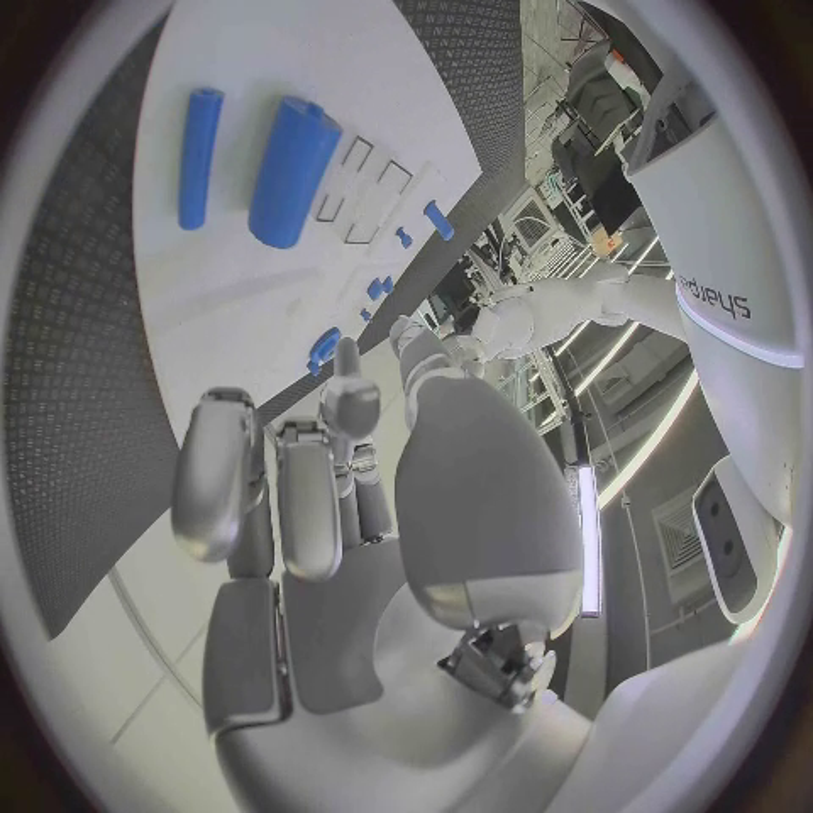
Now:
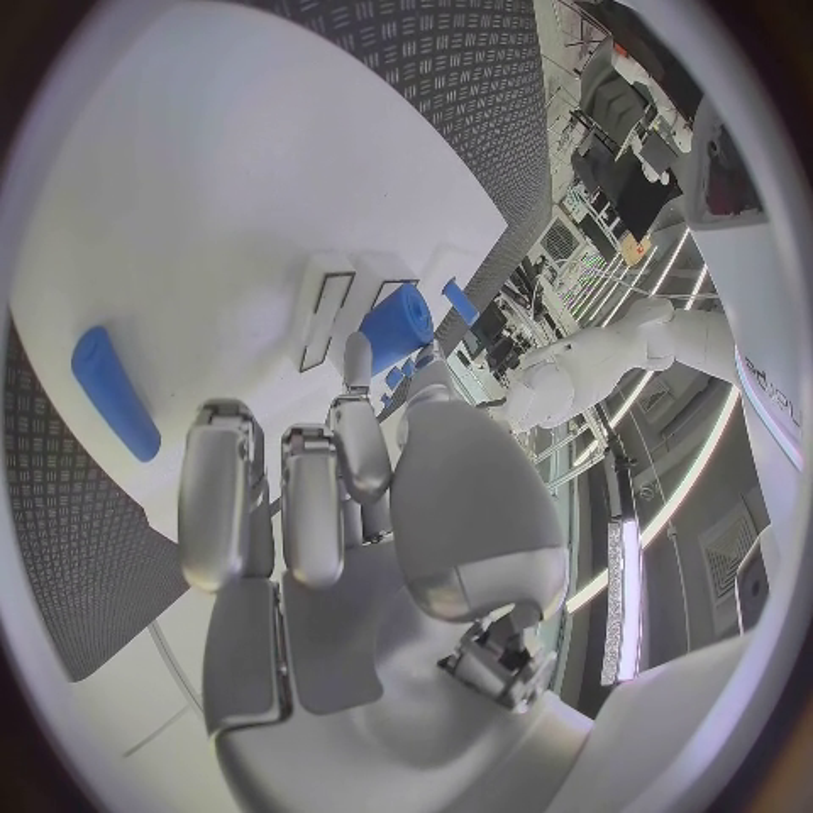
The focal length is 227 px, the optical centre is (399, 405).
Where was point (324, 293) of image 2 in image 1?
[351, 152]
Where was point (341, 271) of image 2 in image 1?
[365, 139]
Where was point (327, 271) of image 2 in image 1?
[358, 134]
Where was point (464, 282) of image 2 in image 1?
[445, 210]
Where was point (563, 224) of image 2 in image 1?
[537, 206]
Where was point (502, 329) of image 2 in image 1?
[469, 296]
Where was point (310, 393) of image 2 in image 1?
[310, 262]
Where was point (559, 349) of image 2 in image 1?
[523, 291]
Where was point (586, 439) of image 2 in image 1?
[545, 412]
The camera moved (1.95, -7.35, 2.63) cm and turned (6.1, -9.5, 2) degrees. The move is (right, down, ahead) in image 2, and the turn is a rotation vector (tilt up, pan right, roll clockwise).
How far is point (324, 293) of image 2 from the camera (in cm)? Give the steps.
Same point in image 1: (351, 152)
Lens distortion: too large to triangulate
Depth by eye ≈ 9.5 cm
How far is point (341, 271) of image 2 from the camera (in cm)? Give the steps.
Same point in image 1: (365, 139)
Lens distortion: too large to triangulate
Depth by eye ≈ 9.4 cm
